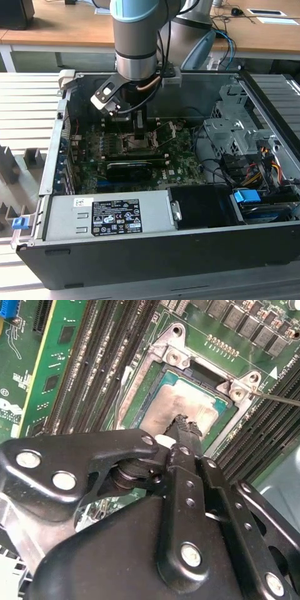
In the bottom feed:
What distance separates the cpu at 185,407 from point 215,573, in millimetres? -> about 110 mm
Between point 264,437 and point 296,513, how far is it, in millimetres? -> about 56 mm
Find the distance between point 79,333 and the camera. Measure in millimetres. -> about 142 mm
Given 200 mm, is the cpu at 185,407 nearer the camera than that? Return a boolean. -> true
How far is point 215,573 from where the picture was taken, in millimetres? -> about 67 mm
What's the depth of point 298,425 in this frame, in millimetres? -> about 168 mm
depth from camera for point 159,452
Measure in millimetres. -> about 120 mm
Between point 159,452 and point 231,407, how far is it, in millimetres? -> about 73 mm
